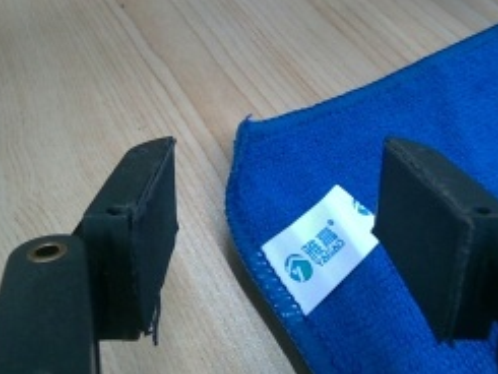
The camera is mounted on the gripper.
Side to side, the width of the small white label is about 21 mm.
In this image, the depth of the small white label is roughly 128 mm.
